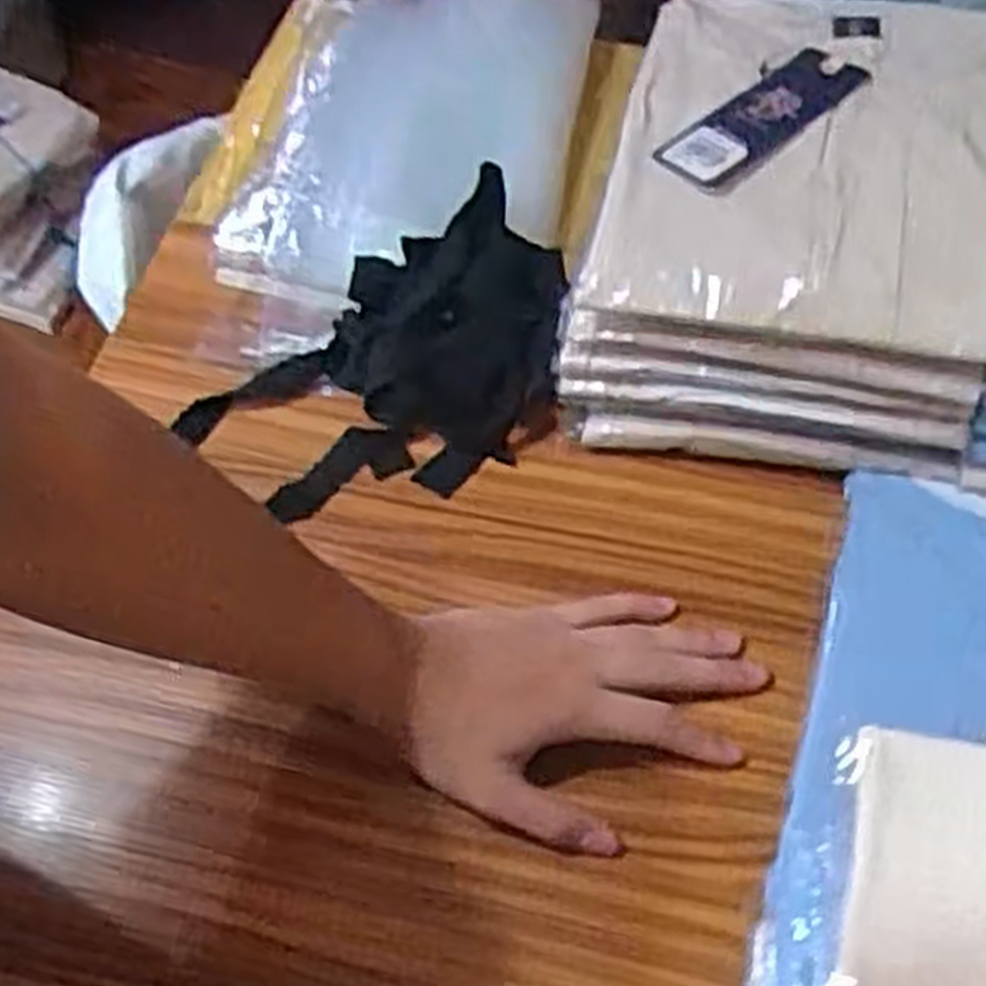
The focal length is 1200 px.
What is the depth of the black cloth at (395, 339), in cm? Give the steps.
Edges: (266, 509), (560, 251)
True span ≈ 22.3 cm
Apparent span = √((560 - 266)² + (509 - 251)²) = 391 px
Depth = focal length × true span / apparent span = 1200 × 22.3 / 391 = 68.4 cm
